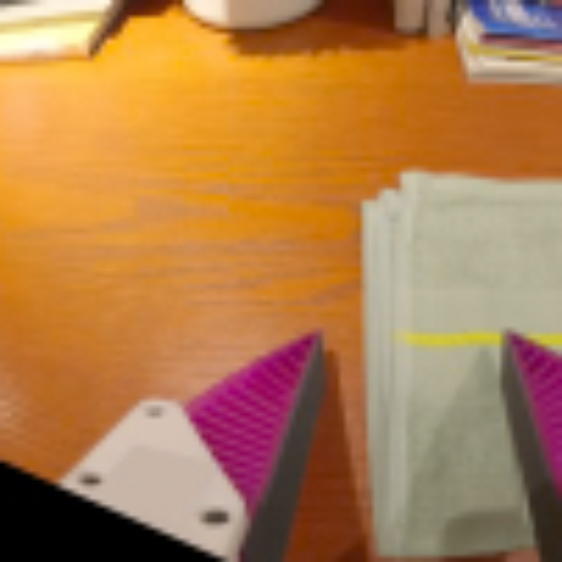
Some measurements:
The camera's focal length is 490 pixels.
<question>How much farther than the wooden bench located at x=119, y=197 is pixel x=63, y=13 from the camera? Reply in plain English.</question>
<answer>That's about 0.08 metres.</answer>
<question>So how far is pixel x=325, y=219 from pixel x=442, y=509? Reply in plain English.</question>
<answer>I'd say 0.16 metres.</answer>
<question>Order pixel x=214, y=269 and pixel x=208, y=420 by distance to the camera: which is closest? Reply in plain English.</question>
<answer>pixel x=208, y=420</answer>
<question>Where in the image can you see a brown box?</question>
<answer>I'd need a view that shows the brown box, and this one doesn't.</answer>
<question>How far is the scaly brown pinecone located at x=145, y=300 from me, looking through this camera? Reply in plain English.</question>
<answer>I don't see the scaly brown pinecone anywhere in the frame.</answer>
